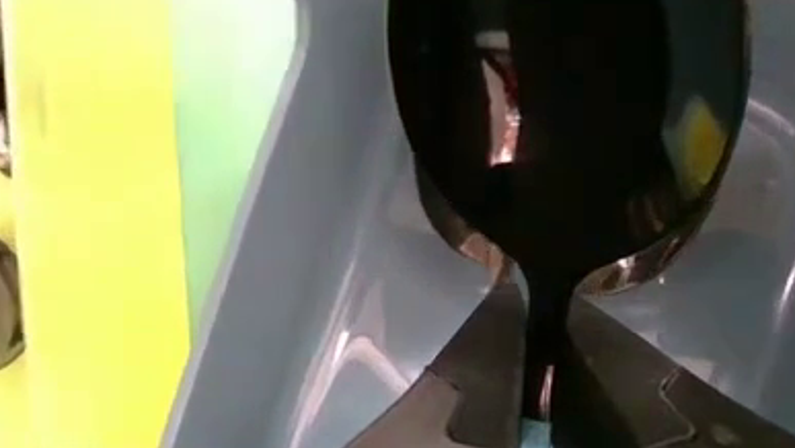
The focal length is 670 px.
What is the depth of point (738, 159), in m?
0.17
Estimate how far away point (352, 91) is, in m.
0.15
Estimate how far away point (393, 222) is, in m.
0.18
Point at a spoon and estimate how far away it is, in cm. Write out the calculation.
Pixel: (570, 66)
Edge pixels: (405, 129), (738, 129)
Span in pixels = 738 - 405 = 333 px
Actual span: about 4.5 cm
Depth = focal length * actual span / span in pixels = 670 * 4.5 / 333 = 9.1 cm
